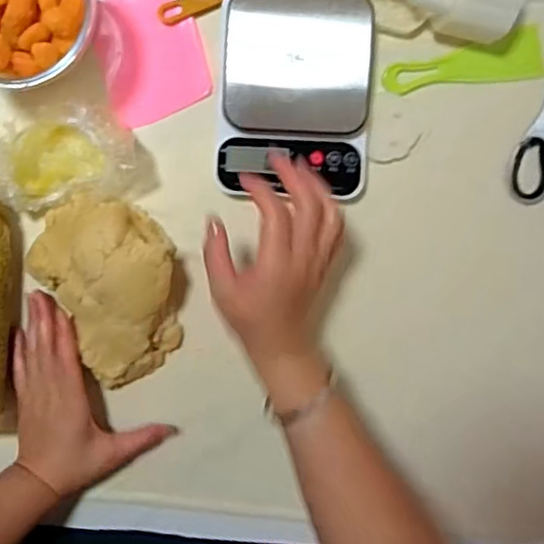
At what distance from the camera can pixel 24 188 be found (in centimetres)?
49.7

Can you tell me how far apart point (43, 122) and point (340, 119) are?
0.841ft

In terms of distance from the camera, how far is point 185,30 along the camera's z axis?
52.1 centimetres

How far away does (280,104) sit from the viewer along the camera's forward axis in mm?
525

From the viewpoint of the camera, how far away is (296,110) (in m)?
0.528

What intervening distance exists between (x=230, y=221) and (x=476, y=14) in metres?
0.264

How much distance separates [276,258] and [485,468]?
378 millimetres

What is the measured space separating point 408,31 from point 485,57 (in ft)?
0.247

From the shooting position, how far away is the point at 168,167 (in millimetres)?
550

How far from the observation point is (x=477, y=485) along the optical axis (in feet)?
2.341

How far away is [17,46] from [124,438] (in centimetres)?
34.2

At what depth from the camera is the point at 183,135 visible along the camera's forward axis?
545 mm

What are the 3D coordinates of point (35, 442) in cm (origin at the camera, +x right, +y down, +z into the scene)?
(-20.6, 14.4, 52.7)

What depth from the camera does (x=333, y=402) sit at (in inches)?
18.99

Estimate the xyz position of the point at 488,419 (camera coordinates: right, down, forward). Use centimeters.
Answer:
(20.7, 14.0, 71.7)

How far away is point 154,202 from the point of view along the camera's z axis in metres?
0.556

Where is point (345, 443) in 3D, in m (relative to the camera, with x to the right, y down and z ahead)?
(0.044, 0.115, 0.476)

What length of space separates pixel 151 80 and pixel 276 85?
0.112m
